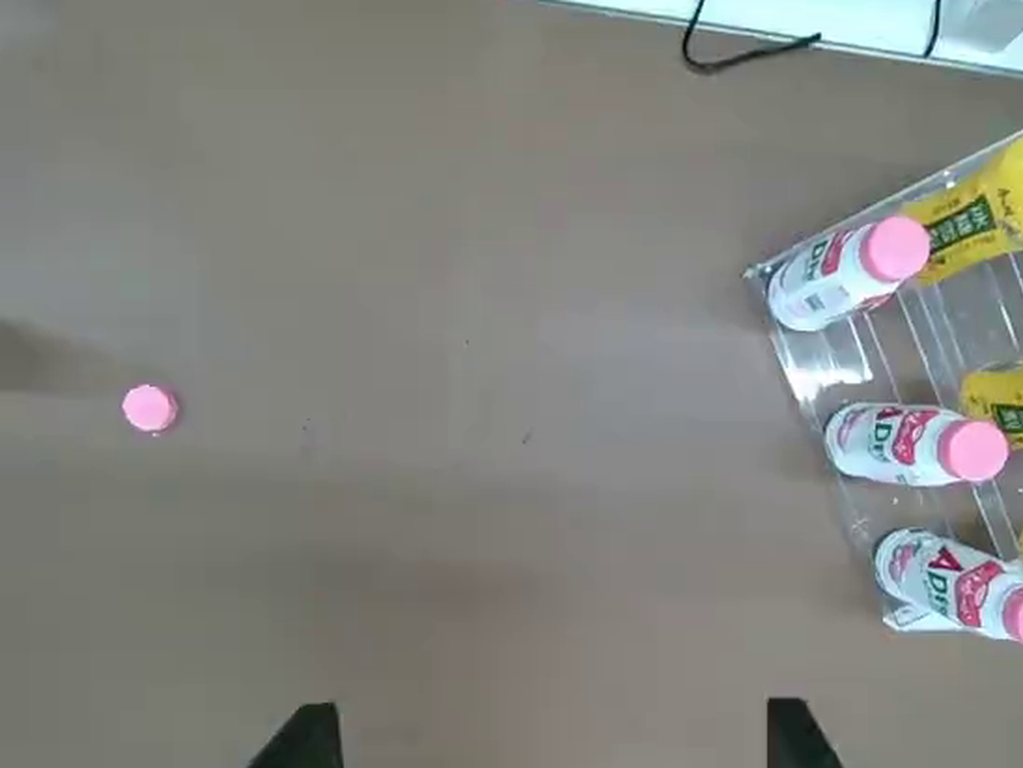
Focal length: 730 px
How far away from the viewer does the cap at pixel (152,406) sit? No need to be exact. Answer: Somewhere near 62 centimeters.
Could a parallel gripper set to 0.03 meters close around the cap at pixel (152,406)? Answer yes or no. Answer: No.
